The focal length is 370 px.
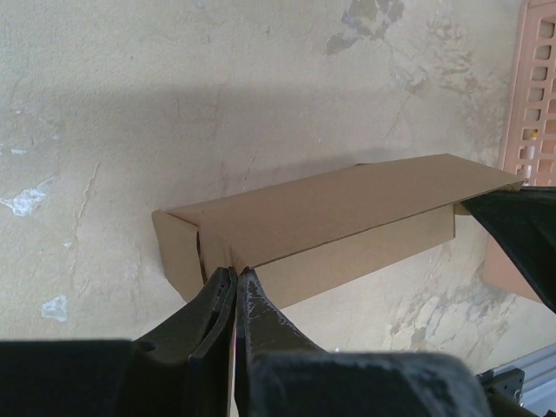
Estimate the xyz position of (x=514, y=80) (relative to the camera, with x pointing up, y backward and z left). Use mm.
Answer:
(142, -427, -262)

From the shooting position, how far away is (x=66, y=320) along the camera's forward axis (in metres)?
0.23

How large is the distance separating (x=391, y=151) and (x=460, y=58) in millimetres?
124

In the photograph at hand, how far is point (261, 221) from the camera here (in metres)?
0.17

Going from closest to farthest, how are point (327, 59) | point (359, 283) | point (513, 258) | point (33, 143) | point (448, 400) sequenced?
1. point (448, 400)
2. point (33, 143)
3. point (513, 258)
4. point (327, 59)
5. point (359, 283)

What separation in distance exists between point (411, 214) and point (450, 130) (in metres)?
0.24

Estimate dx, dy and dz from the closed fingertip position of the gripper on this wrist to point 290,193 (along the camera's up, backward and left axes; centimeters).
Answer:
(3.5, -5.7, -2.3)

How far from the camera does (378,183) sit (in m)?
0.22

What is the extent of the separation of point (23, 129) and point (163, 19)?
105 mm

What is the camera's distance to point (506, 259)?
0.46 m

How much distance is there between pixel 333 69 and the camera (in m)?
0.30

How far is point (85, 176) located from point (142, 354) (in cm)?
21.1

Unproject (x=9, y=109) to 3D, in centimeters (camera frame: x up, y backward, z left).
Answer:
(5.4, -19.2, 14.5)

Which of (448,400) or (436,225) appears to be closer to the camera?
(448,400)

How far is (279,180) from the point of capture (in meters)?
0.29

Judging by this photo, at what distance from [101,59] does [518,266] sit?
0.886 ft

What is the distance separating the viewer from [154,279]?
0.25 m

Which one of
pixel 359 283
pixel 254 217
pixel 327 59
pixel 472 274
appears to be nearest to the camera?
pixel 254 217

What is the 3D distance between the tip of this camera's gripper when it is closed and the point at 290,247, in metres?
0.02

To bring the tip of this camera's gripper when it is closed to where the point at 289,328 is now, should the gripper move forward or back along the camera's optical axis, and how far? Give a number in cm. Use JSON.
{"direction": "back", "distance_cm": 6.3}

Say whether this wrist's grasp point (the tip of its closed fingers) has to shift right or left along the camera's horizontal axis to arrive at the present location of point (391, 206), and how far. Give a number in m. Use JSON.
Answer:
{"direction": "right", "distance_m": 0.074}

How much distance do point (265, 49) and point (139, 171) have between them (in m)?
0.12

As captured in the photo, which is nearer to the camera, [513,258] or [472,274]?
[513,258]

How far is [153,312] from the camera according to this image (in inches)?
10.16

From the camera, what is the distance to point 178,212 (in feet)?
0.72

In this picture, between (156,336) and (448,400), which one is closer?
(448,400)

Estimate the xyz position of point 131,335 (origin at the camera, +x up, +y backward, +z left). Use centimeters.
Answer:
(-8.9, -25.3, 10.2)
